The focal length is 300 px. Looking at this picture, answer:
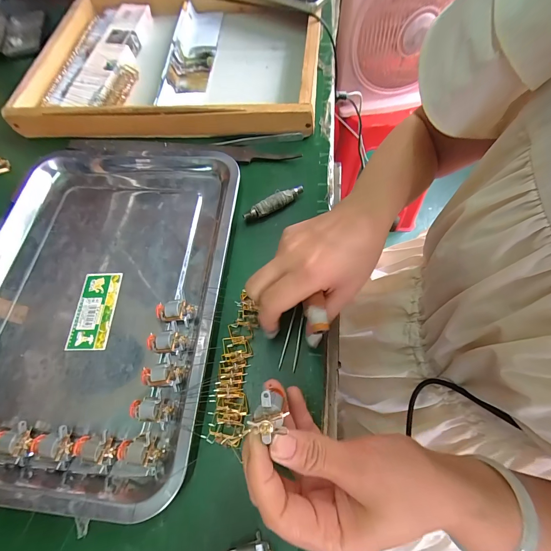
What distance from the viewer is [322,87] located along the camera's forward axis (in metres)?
0.413

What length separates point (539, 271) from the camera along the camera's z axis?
0.610 feet

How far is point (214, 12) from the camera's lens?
1.664 feet

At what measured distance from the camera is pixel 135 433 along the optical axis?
0.252 meters

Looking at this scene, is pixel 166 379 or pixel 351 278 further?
pixel 166 379

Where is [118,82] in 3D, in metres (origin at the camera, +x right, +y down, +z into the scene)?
(-0.224, -0.277, 0.427)

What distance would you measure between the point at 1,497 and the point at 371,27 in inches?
35.82

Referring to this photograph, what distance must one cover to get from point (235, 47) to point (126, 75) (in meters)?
0.175

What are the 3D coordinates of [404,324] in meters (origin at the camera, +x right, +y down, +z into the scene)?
(0.158, 0.060, 0.366)

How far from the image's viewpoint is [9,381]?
272 millimetres

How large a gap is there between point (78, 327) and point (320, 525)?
267 mm

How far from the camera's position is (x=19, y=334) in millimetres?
291

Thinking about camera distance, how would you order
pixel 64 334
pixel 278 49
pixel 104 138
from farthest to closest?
pixel 278 49 > pixel 104 138 > pixel 64 334

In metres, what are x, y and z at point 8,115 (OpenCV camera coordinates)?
(-0.346, -0.207, 0.386)

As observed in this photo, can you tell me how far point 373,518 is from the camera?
15.0cm

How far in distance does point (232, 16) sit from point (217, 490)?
0.698 metres

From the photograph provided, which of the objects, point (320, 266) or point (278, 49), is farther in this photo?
point (278, 49)

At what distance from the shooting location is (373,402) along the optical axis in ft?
1.353

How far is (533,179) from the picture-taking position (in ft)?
0.618

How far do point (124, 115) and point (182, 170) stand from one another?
0.107 metres

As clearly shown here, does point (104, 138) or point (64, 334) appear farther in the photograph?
point (104, 138)

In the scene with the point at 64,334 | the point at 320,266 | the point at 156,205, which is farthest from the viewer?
the point at 156,205

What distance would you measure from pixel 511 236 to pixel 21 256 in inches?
18.16
